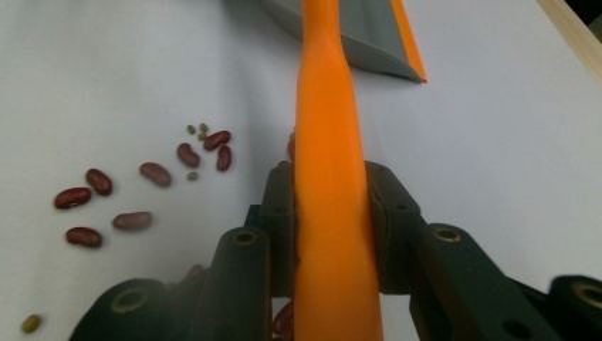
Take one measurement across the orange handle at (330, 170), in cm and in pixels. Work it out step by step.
Physical size ≈ 2.1 cm
Opposite edges: (294, 170), (364, 170)
Apparent size = 364 − 294 = 70 px
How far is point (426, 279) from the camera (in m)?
0.066
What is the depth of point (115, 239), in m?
0.134
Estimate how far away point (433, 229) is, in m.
0.072
